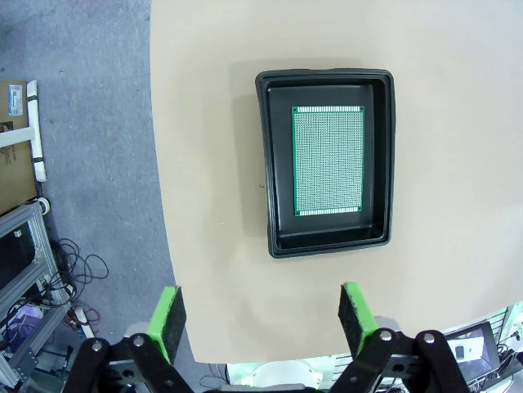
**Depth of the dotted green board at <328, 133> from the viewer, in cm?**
30.3

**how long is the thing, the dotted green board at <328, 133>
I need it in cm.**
11.8

